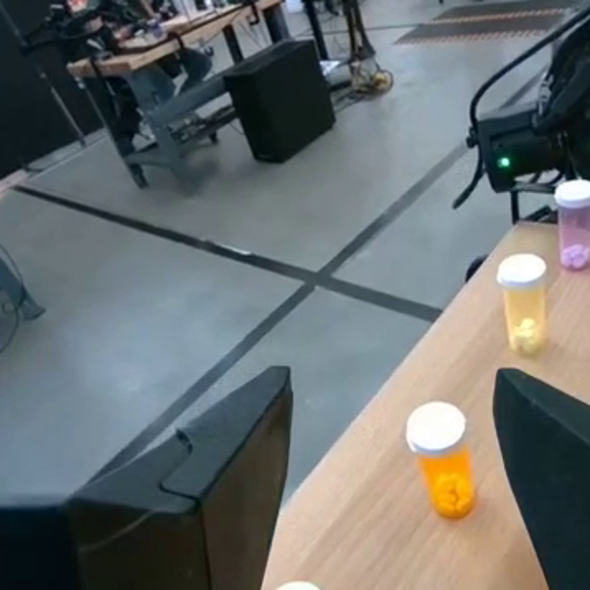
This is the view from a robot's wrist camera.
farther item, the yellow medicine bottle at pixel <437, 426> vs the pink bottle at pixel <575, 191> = pink bottle
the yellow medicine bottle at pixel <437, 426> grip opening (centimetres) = 2.2
